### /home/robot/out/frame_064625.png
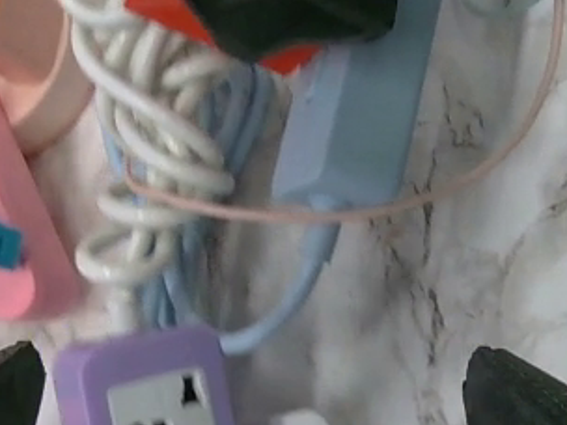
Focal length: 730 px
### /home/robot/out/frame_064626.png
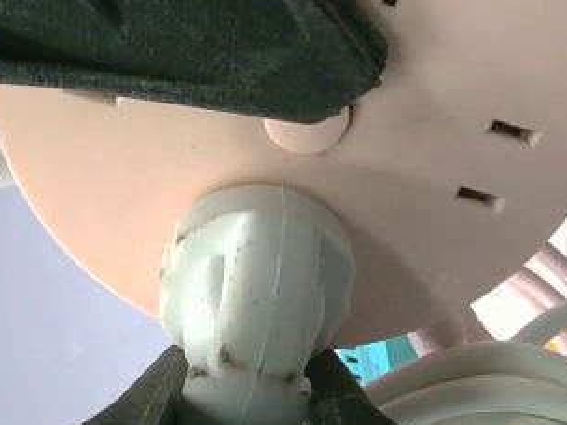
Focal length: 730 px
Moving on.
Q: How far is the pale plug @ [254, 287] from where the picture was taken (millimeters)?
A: 113 millimeters
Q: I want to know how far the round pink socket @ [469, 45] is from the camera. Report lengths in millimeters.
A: 111 millimeters
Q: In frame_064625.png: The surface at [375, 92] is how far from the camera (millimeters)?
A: 213 millimeters
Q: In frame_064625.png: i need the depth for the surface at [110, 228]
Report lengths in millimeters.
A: 259 millimeters
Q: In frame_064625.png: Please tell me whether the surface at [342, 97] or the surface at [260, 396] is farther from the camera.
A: The surface at [260, 396]
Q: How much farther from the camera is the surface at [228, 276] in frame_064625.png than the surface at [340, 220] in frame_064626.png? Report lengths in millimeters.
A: 194 millimeters
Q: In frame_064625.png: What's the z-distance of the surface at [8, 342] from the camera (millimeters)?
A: 349 millimeters
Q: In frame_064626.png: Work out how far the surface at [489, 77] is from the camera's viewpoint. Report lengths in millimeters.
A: 113 millimeters
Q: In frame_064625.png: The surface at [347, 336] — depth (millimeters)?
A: 298 millimeters
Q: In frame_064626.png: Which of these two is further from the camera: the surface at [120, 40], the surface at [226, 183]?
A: The surface at [226, 183]
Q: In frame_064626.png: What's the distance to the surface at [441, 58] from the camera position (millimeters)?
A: 112 millimeters
